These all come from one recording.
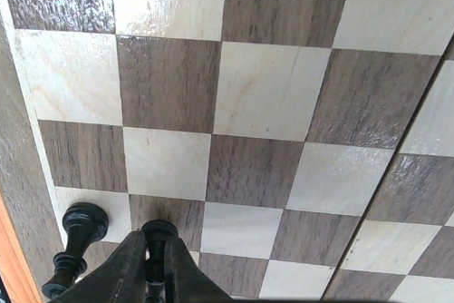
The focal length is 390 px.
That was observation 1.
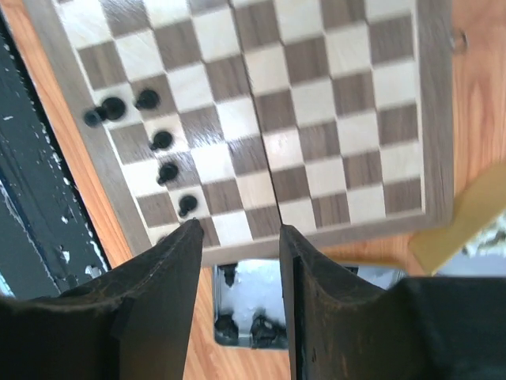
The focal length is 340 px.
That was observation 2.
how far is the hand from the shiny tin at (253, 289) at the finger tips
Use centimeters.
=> About 22.5 centimeters from the shiny tin at (253, 289).
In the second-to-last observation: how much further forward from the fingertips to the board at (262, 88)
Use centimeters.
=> Roughly 1.6 centimeters ahead of the tips.
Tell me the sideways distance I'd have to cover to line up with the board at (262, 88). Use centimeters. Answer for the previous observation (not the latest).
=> Maybe 3.3 centimeters right.
